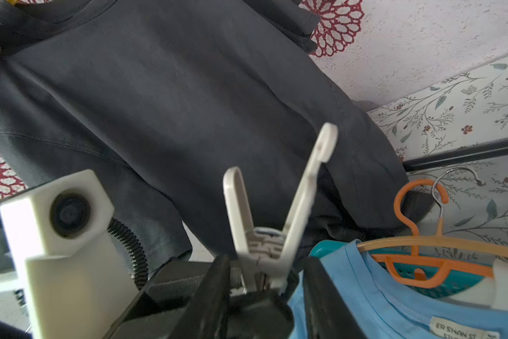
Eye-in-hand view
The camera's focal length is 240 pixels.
* **tool-frame up/down offset to the whitish clothespin near (271, 261):** Up 0.4 centimetres.
* **the whitish clothespin near (271, 261) left/right from fingers:** Right 0.1 centimetres.
